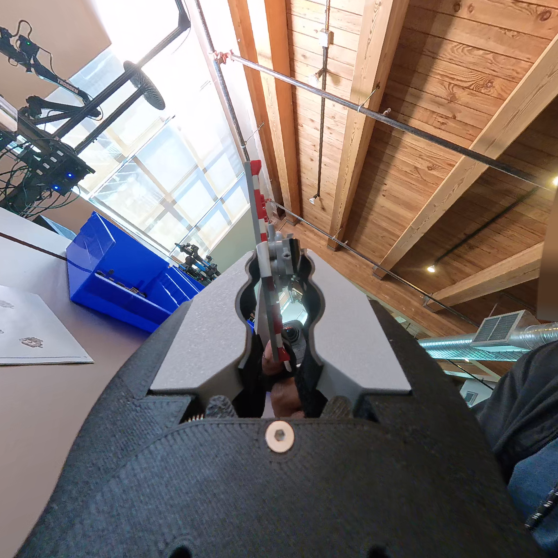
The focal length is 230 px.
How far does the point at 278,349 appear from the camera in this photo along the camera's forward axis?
0.154 m

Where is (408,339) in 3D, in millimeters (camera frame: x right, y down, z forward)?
(43, 20, 78)

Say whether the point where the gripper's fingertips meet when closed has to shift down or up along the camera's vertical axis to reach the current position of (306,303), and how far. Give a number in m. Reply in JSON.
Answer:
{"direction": "down", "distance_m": 0.028}

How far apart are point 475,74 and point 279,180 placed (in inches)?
137.81

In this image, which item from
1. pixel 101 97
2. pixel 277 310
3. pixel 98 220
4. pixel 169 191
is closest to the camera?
pixel 277 310

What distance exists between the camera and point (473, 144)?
79.00 inches

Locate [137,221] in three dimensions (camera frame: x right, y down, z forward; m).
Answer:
(-1.916, -0.775, 3.160)

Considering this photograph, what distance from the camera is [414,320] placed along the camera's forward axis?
488.9 cm

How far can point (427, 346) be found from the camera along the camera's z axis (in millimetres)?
4885

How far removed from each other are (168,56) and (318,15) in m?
1.526

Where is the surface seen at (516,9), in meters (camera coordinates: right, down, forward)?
(1.533, -1.739, 1.508)

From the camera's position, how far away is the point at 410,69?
2.108 metres

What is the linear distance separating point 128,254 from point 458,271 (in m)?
4.644

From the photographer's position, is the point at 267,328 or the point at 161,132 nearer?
the point at 267,328

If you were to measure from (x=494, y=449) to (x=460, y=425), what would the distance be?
12.01 inches

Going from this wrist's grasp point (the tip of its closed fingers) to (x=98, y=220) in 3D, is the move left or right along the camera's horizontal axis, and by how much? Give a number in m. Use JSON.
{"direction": "left", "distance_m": 0.351}

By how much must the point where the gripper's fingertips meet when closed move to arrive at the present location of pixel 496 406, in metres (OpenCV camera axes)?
(0.269, 0.174, 0.138)

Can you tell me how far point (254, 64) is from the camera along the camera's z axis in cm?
243.4

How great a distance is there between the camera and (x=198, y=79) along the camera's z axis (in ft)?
9.013

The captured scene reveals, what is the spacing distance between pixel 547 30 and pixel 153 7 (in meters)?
2.966

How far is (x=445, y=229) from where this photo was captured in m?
3.304

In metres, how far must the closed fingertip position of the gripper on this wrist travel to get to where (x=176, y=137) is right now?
3.564

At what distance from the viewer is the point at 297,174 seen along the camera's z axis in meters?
4.535

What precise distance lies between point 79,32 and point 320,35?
6.701 ft

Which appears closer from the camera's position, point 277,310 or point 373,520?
point 373,520

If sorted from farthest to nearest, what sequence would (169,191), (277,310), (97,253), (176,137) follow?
(169,191)
(176,137)
(97,253)
(277,310)

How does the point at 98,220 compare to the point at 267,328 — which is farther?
the point at 98,220
